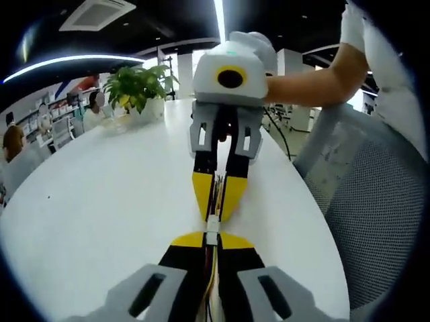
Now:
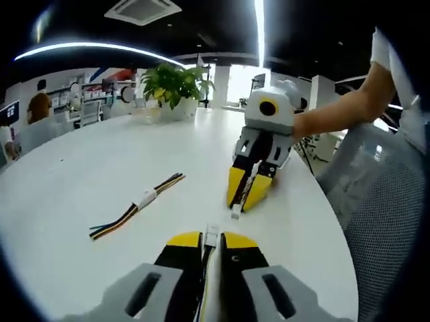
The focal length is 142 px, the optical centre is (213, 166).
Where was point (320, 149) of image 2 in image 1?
[295, 120]
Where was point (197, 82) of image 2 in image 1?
[160, 80]
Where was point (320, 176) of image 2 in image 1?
[296, 161]
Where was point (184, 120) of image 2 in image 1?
[154, 122]
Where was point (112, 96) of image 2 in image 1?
[79, 108]
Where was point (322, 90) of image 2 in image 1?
[290, 62]
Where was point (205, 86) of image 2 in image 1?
[168, 82]
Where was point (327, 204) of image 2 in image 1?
[306, 189]
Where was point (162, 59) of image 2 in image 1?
[123, 59]
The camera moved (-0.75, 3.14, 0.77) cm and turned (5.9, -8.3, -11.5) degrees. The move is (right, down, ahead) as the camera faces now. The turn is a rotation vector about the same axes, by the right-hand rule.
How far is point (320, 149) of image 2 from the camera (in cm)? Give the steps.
Same point in image 1: (295, 120)
Lens distortion: too large to triangulate
Estimated depth ≈ 296.9 cm
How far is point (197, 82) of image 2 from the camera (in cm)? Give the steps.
Same point in image 1: (160, 80)
Lens distortion: too large to triangulate
Estimated depth ≈ 61.8 cm
